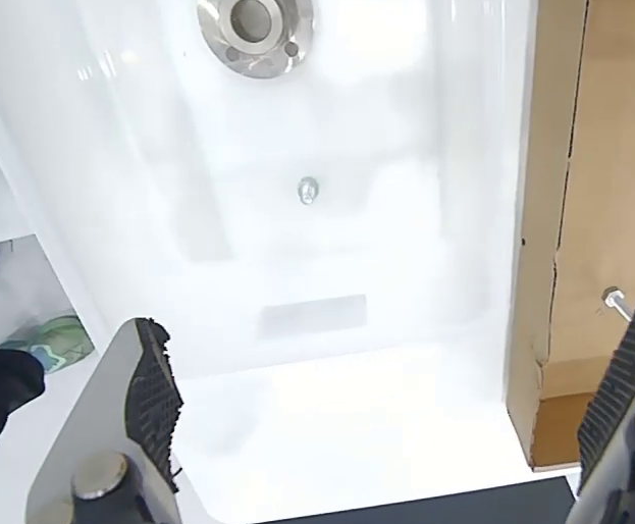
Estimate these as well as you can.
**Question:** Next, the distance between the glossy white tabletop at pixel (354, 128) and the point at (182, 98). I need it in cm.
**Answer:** 9.2cm

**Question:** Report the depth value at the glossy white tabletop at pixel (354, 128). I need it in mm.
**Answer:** About 289mm.

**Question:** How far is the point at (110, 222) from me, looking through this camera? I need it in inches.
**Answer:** The camera is 12.8in from the point at (110, 222).

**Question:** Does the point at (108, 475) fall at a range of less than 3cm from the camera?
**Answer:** no

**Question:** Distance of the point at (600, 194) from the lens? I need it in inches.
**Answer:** Estimated at 11.7in.

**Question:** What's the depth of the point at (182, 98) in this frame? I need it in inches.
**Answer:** That's 11.3in.

